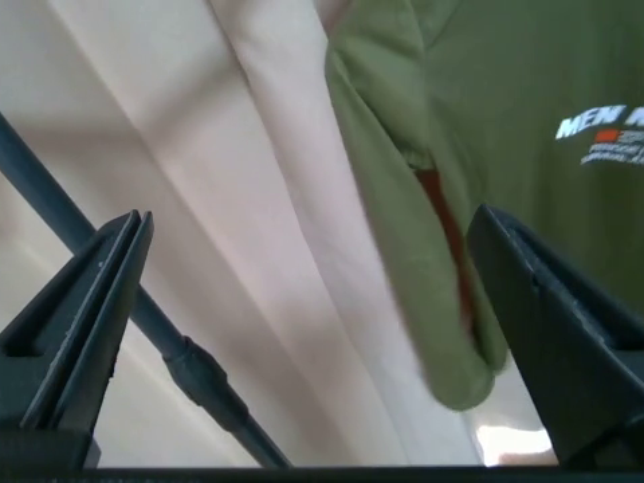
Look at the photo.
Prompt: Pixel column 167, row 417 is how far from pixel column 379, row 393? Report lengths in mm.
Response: Somewhere around 320 mm.

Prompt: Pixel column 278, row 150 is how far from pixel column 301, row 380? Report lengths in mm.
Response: Somewhere around 363 mm.

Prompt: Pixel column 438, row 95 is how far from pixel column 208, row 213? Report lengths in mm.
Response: Somewhere around 253 mm.

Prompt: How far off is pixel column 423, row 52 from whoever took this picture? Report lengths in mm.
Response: 349 mm, roughly.

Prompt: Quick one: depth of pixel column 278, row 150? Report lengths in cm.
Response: Roughly 42.0 cm from the viewpoint.

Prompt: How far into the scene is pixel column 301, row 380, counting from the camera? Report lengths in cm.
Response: The camera is 63.7 cm from pixel column 301, row 380.

